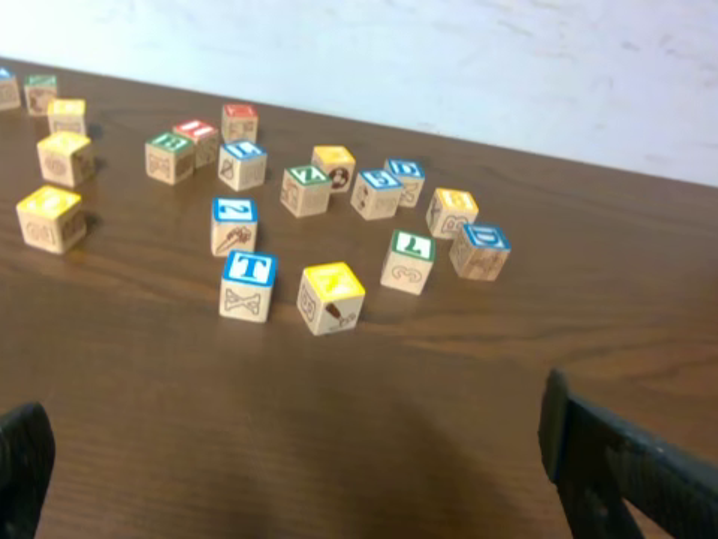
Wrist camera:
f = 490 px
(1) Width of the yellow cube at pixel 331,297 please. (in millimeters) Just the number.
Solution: 41
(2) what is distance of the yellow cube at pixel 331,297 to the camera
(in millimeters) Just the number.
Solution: 281
